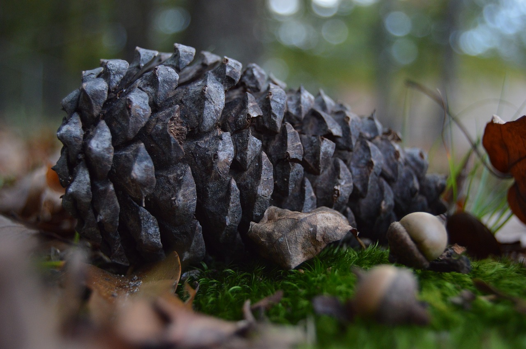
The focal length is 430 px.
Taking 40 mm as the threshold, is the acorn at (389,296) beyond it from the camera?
yep
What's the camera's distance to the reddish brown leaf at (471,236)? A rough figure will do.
about 142 mm
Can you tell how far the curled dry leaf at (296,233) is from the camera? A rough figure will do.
about 116 mm
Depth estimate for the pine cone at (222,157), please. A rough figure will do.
about 122 mm
